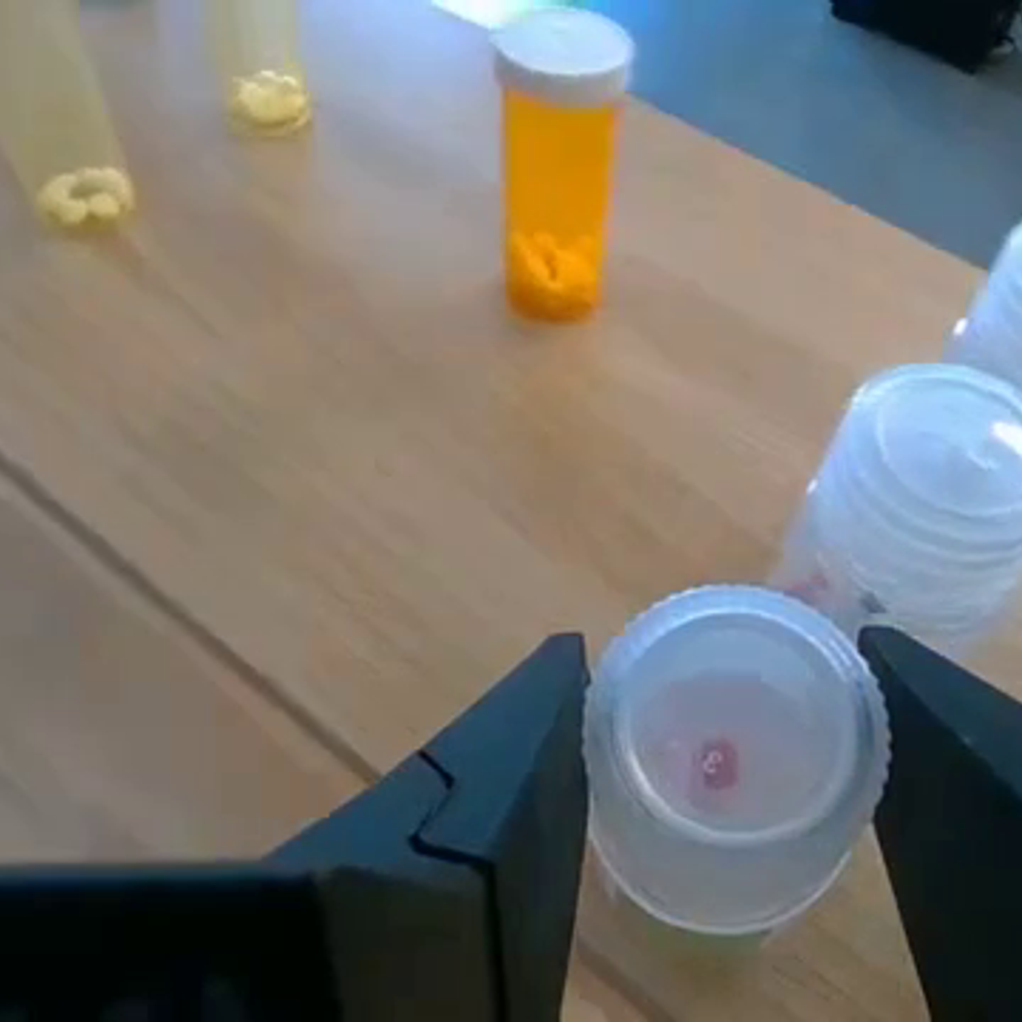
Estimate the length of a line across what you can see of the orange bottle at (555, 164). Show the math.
Real size ≈ 2.2 cm
Edges: (503, 164), (611, 164)
Size in pixels = 611 − 503 = 108 px
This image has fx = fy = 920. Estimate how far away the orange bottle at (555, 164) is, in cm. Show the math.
Distance = focal length × real size / size in pixels = 920 × 2.2 / 108 = 18.7 cm
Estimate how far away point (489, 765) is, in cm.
7.2
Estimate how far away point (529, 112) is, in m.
0.173
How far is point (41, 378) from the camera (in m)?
0.189
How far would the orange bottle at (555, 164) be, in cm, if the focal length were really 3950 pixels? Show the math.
Distance = focal length × real size / size in pixels = 3950 × 2.2 / 108 = 80.5 cm
